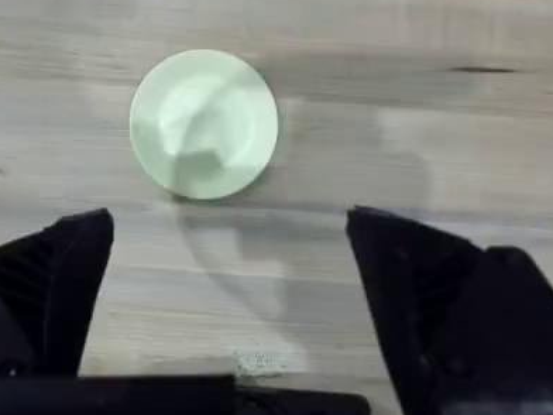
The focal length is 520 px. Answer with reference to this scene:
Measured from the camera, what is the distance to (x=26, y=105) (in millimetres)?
383

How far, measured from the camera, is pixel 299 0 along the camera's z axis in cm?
38.5

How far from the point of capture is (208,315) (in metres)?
0.43

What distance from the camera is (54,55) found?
1.238 feet

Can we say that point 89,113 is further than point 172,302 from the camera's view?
No

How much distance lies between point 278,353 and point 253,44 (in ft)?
0.83

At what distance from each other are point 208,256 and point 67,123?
154mm

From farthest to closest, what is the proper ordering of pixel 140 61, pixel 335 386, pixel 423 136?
pixel 335 386 → pixel 423 136 → pixel 140 61

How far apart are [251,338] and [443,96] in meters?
0.25

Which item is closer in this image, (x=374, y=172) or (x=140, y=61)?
(x=140, y=61)

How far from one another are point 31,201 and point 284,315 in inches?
8.91

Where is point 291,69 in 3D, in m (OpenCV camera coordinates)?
(0.011, -0.106, 0.395)

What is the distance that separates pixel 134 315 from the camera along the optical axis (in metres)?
0.42

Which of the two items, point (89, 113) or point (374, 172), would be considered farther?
point (374, 172)

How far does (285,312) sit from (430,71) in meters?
0.22

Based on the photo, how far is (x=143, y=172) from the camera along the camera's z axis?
402 millimetres

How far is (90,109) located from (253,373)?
0.26 metres

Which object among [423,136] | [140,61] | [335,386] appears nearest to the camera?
[140,61]

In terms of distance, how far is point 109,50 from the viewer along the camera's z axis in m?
0.38

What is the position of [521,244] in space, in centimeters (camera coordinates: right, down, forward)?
(19.6, 3.0, 44.1)

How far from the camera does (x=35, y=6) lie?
369 mm

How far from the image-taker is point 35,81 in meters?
0.38

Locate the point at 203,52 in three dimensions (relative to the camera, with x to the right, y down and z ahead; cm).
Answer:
(-5.5, -11.7, 38.1)
